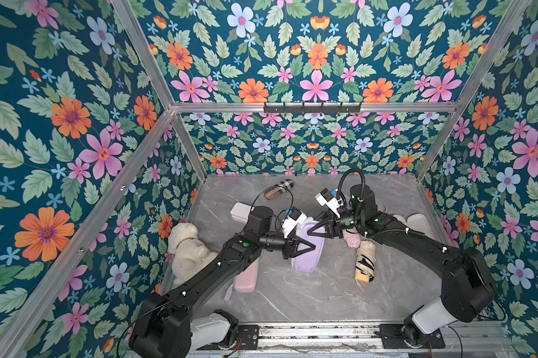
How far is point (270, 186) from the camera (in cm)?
117.0
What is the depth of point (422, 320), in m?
0.618
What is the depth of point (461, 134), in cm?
96.2
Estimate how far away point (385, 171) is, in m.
1.256
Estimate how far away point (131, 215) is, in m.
0.767
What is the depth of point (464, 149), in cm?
93.8
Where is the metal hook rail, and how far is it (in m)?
(283, 109), 0.936 m
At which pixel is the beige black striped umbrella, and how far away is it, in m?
(367, 250), 0.912 m
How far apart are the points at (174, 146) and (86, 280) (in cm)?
60.8
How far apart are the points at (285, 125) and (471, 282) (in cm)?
86.7
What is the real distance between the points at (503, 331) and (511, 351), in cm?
5.9
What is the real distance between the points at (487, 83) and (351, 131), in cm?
51.3
